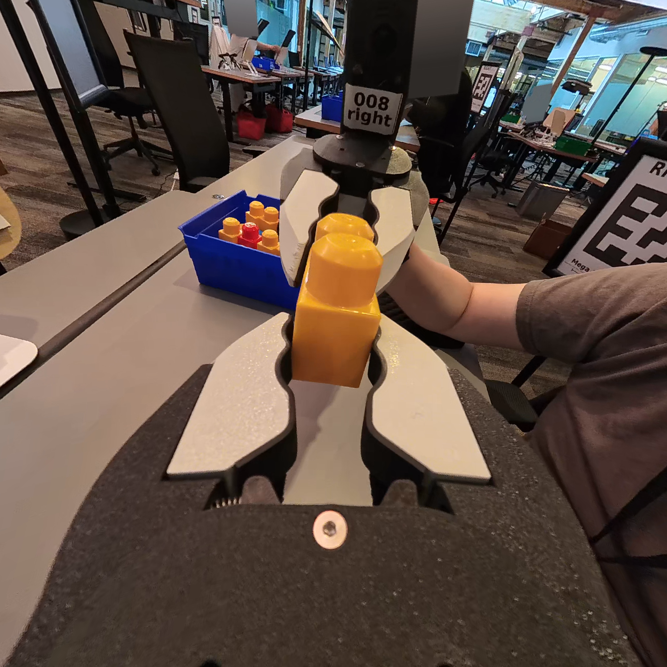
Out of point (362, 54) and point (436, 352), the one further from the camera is point (436, 352).
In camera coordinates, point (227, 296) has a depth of 0.48 meters.
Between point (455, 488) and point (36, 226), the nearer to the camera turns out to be point (455, 488).
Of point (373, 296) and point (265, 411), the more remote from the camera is point (373, 296).
